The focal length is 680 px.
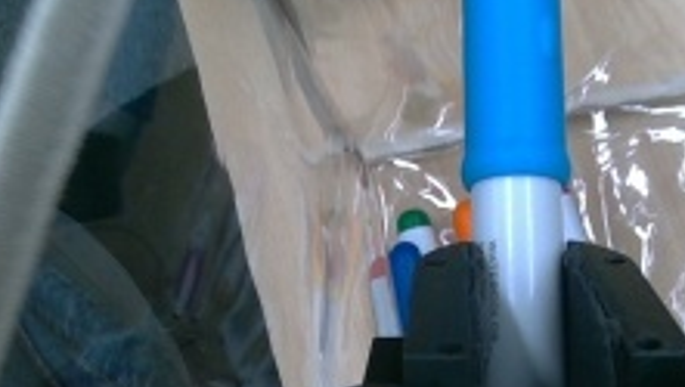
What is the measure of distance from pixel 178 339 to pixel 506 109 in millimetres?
279

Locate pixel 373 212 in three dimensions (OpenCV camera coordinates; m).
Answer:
(0.014, 0.008, 0.293)

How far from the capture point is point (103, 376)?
337 mm

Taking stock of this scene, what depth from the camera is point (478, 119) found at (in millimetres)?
121

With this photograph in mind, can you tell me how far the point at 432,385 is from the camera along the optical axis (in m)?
0.075

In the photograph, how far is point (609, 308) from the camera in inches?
3.16

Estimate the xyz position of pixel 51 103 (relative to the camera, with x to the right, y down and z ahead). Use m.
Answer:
(-0.035, -0.011, 0.092)

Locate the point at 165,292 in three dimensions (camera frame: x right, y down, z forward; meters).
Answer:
(-0.089, 0.052, 0.368)

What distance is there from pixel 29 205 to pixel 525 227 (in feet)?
0.230

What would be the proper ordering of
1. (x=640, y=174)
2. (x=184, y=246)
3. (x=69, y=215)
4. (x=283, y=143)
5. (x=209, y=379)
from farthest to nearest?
(x=69, y=215), (x=184, y=246), (x=209, y=379), (x=283, y=143), (x=640, y=174)

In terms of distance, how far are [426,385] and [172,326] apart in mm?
303

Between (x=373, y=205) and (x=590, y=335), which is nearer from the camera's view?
(x=590, y=335)

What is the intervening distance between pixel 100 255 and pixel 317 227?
5.71 inches

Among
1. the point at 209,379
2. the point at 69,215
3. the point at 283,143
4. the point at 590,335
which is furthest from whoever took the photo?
the point at 69,215

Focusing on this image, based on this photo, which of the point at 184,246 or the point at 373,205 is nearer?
the point at 373,205

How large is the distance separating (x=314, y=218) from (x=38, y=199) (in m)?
0.208

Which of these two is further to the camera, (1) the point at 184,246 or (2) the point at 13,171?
(1) the point at 184,246

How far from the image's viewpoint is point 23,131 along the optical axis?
0.296 feet

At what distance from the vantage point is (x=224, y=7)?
33.9 cm

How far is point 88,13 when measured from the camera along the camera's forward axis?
3.69 inches

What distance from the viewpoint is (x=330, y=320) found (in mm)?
284

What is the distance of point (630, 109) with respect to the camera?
28.0 centimetres

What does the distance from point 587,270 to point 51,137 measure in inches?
2.87
